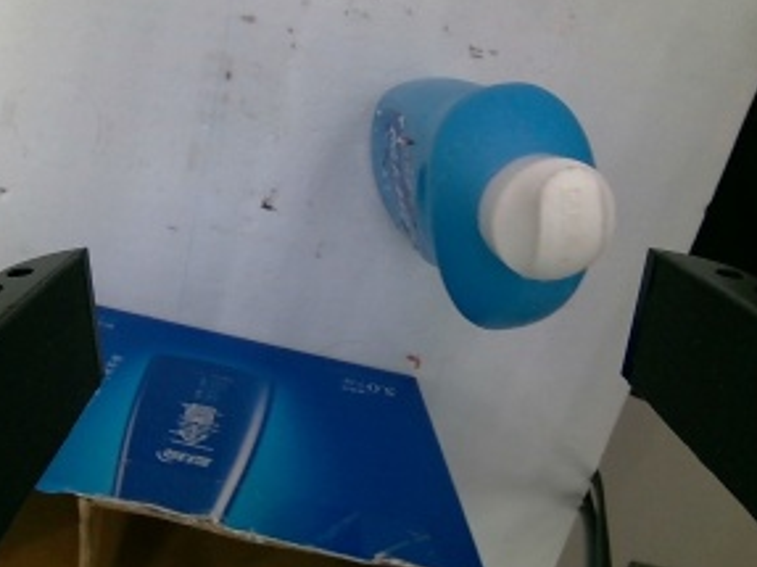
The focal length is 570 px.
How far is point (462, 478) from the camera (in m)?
0.39
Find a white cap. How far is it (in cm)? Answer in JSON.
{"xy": [547, 207], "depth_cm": 14.0}
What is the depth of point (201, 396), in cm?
28.2
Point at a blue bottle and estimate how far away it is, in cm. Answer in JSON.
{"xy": [494, 191], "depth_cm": 15.4}
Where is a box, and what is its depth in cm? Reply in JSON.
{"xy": [246, 439], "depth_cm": 25.8}
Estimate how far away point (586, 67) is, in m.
0.32
